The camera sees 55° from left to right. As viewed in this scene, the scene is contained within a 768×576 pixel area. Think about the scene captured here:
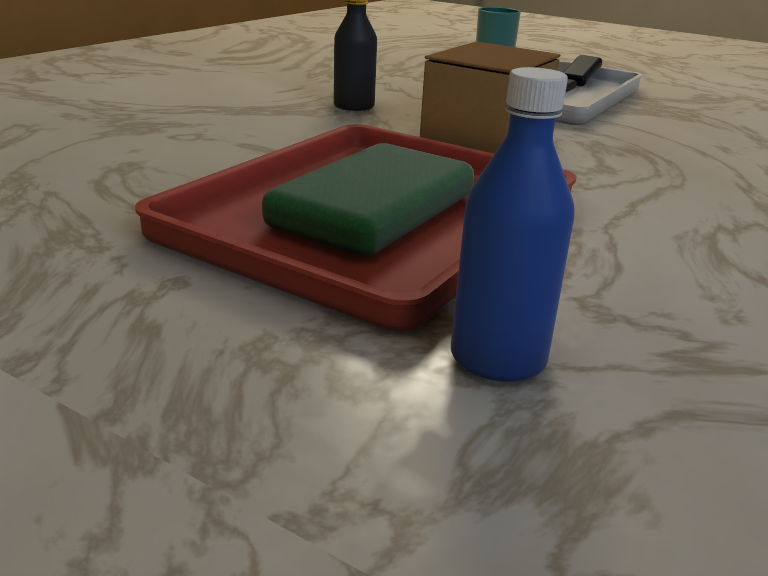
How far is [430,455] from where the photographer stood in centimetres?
40.9

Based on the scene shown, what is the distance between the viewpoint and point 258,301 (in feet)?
1.814

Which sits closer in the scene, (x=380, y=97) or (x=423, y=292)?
(x=423, y=292)

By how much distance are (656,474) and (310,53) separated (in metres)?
1.172

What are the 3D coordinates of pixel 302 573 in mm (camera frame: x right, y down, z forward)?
(-37, 130, 335)

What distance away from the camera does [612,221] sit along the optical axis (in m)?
0.725

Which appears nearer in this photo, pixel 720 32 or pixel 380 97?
pixel 380 97

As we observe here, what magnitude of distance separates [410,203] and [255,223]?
0.469 feet

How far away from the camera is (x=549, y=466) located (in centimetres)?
40.6

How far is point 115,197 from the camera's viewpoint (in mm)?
721

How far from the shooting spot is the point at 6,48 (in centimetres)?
140.9

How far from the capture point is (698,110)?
1.142 meters

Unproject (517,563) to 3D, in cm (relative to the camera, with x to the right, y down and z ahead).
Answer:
(6.3, 13.0, 34.6)

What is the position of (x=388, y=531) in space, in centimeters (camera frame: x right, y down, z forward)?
(0.2, 11.9, 35.9)

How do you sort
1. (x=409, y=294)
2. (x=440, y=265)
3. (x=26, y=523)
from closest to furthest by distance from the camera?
(x=26, y=523) → (x=409, y=294) → (x=440, y=265)

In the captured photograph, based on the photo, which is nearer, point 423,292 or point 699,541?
point 699,541

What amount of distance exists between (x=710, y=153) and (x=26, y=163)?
820 mm

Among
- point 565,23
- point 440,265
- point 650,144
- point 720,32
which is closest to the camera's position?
point 440,265

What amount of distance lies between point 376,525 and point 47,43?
1437mm

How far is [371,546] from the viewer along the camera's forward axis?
35.1 centimetres

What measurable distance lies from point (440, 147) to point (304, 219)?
26.2 cm

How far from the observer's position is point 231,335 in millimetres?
509

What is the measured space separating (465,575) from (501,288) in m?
0.170
